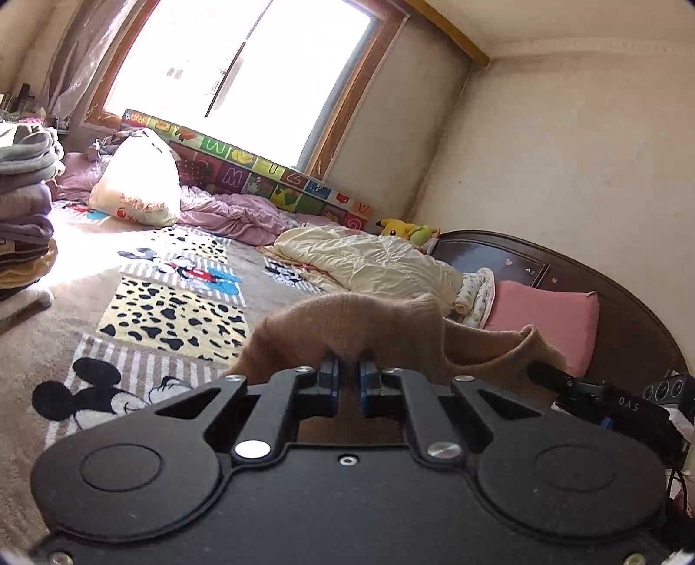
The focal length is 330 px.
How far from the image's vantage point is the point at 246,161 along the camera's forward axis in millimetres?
1690

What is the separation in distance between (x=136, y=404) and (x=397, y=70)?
2285 mm

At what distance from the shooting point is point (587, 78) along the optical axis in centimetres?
121.0

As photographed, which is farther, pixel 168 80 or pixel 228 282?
pixel 168 80

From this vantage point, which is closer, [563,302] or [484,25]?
[563,302]

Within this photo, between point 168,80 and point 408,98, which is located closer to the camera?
point 168,80

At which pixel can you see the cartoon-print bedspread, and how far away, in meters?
(174, 313), 0.576 meters

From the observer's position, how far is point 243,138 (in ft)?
5.745

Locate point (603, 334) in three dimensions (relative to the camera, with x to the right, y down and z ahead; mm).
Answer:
(966, 206, 944)

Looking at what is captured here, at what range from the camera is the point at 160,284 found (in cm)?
66.2

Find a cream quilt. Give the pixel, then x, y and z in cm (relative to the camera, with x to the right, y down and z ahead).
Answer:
(369, 265), at (7.8, -5.5, 124.3)

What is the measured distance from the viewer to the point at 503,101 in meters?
1.748

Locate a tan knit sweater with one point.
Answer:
(348,322)

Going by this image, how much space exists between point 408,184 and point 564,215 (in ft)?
3.872

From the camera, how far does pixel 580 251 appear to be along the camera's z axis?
1.201 metres

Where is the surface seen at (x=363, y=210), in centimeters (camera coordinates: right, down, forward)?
(9.5, -46.1, 211.1)

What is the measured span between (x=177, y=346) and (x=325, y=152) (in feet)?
5.534

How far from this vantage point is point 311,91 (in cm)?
180.6

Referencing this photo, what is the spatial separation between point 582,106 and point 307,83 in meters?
1.663

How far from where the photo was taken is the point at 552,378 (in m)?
0.226
